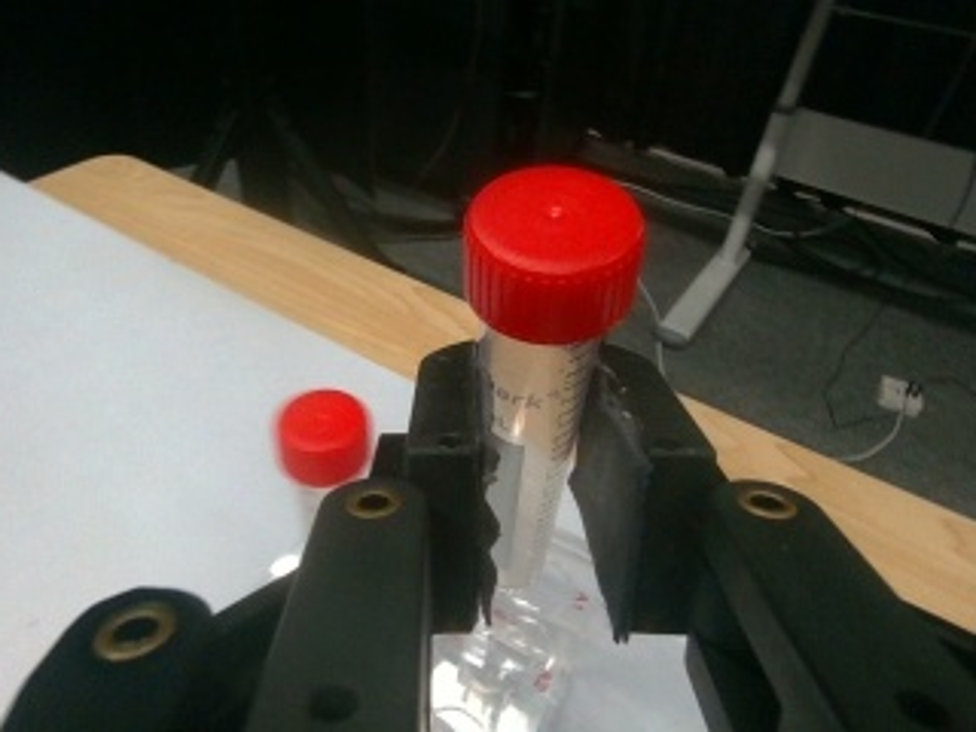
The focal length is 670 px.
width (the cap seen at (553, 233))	1.6 cm
